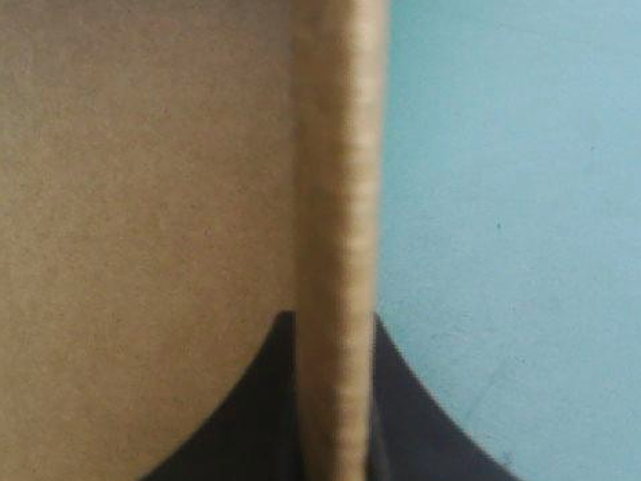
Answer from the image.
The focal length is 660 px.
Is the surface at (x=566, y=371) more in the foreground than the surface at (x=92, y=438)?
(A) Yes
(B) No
B
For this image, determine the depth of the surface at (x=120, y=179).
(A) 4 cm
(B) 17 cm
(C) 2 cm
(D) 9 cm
B
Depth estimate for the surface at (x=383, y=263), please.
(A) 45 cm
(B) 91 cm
A
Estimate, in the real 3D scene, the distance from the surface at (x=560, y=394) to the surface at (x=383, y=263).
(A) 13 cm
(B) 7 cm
A
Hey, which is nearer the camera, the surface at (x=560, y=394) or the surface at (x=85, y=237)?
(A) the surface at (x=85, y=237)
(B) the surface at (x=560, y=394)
A
